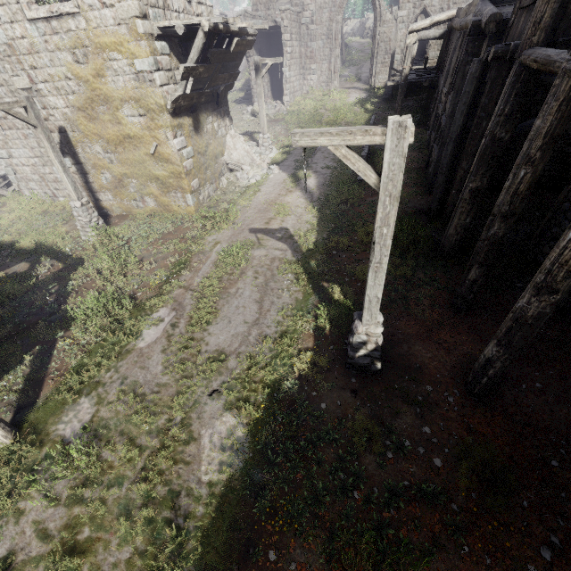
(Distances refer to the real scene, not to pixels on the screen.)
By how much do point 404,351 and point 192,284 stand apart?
6.31m

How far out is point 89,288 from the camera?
1004cm

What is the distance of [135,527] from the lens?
4.39m

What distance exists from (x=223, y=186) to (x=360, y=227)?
792cm

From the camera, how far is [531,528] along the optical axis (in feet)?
13.3

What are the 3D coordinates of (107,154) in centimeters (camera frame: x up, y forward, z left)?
(545, 1191, 742)

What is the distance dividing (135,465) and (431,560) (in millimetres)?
4897

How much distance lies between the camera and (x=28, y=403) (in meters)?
6.62

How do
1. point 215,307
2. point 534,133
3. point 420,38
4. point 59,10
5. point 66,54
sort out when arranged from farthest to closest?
point 420,38 → point 66,54 → point 59,10 → point 215,307 → point 534,133

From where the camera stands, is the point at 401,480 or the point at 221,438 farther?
the point at 221,438

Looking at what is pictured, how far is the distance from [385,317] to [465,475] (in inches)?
143

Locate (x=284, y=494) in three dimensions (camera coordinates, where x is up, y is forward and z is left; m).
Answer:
(-3.45, 4.70, 0.02)

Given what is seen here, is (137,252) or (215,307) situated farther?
(137,252)

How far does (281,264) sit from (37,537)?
7.66m

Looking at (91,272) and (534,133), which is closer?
(534,133)

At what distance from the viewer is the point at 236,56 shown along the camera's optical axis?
493 inches

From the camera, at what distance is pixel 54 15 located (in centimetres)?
916

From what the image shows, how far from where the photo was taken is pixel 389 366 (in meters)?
6.35

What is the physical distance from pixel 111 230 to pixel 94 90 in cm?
509

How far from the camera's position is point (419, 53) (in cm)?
2945

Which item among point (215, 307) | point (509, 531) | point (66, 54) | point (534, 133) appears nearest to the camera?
point (509, 531)

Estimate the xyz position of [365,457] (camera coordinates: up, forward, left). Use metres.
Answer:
(-3.03, 5.03, -1.41)

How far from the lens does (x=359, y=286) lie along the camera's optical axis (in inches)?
331
